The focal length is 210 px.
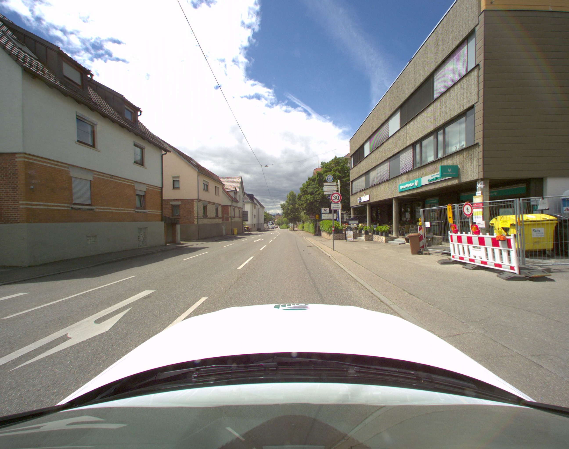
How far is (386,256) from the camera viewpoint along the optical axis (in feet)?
30.4

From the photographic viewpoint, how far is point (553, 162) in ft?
27.0

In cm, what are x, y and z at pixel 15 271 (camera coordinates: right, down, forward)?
(-973, 171, 758)

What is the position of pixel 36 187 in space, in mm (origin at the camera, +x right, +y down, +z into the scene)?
(-10069, -1416, 8499)

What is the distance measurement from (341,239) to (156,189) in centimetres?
1569

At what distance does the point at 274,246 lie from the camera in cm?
1613

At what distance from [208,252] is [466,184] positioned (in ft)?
45.1

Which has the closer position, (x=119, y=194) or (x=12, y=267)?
(x=12, y=267)

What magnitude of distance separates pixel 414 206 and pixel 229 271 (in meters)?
19.9

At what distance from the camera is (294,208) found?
59769mm

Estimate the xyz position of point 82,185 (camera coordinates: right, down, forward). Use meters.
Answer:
(-10.08, -1.81, 10.41)

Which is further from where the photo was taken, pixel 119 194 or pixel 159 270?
pixel 119 194

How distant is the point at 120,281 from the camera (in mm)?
6052

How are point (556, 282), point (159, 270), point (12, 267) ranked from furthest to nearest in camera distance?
1. point (12, 267)
2. point (159, 270)
3. point (556, 282)

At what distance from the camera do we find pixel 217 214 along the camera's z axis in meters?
30.3

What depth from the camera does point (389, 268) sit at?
7.08 m

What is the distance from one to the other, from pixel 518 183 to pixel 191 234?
25.0 meters

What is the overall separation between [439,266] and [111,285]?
9739mm

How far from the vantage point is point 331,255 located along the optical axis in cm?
1015

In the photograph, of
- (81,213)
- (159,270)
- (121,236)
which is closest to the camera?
(159,270)

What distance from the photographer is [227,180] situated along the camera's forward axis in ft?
139

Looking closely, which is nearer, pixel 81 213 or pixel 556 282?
pixel 556 282

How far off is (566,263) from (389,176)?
1148 centimetres
